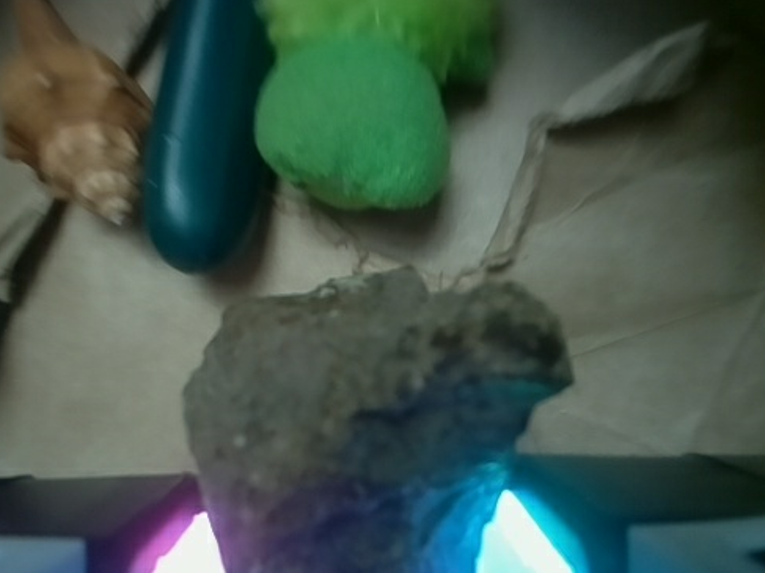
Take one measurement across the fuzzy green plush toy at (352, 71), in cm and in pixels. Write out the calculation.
Real span ~ 4.1 cm
Edge pixels: (275, 68), (486, 77)
Span in the image = sqrt((486 - 275)**2 + (77 - 68)**2) = 211 px
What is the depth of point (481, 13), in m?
0.089
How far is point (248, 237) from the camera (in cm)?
11.0
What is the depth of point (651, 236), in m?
0.098
